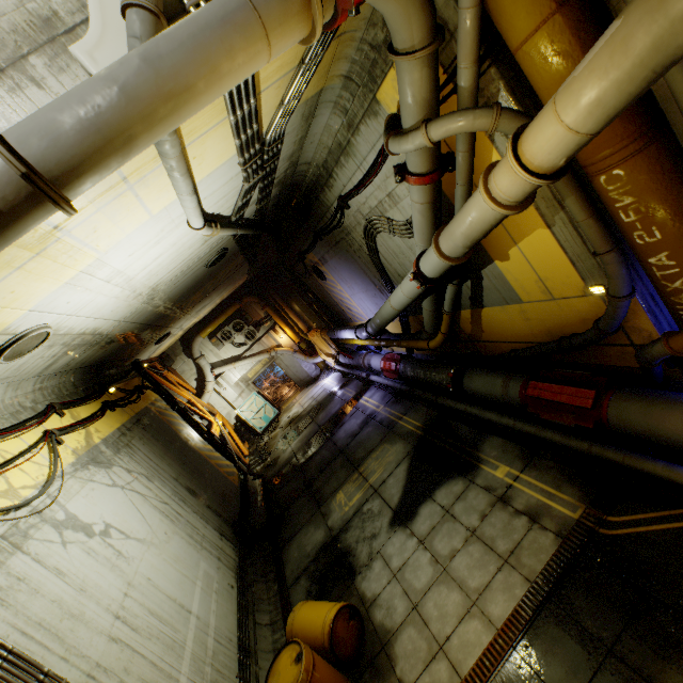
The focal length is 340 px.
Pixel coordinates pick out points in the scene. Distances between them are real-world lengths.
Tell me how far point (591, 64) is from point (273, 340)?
19368mm

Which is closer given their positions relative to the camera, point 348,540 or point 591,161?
point 591,161

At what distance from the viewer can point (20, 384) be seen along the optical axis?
6629mm

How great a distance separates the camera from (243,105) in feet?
13.4

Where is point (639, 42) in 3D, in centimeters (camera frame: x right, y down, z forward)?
(186, -187, 213)

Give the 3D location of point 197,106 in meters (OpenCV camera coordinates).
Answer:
(-1.13, -1.85, 2.69)

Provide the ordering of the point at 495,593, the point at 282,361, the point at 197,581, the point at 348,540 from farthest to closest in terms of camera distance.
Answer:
the point at 282,361 → the point at 348,540 → the point at 197,581 → the point at 495,593

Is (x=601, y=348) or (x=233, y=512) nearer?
(x=601, y=348)

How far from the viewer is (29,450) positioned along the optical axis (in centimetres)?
572

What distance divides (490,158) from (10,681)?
320 inches

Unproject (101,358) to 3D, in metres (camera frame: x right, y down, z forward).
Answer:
(-6.89, 0.48, 9.82)

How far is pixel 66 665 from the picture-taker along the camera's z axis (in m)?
3.86

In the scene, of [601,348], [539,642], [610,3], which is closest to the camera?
[610,3]

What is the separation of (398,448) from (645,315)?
615 centimetres

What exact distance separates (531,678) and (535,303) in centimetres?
533

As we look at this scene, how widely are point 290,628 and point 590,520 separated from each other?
5.16 meters

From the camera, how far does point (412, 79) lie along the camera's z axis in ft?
13.3

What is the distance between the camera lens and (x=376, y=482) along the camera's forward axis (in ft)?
28.8

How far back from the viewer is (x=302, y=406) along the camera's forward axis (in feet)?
61.1

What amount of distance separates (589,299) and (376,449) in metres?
6.68

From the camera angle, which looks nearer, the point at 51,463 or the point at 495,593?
the point at 495,593

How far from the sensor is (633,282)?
4.72 metres

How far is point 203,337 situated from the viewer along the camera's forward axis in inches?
763
